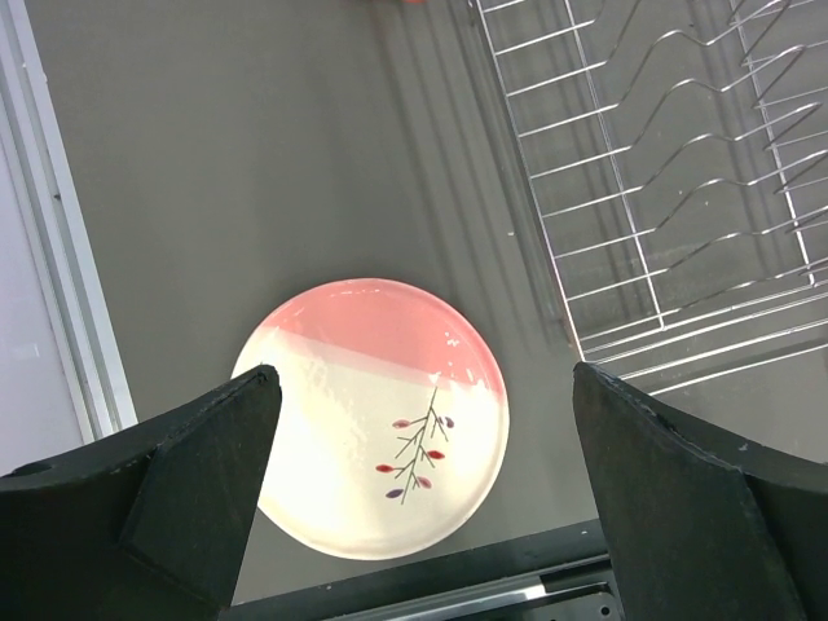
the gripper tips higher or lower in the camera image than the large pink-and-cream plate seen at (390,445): Higher.
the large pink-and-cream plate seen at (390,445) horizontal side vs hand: Left.
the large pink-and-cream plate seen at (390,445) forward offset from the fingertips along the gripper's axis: 0.085 meters.
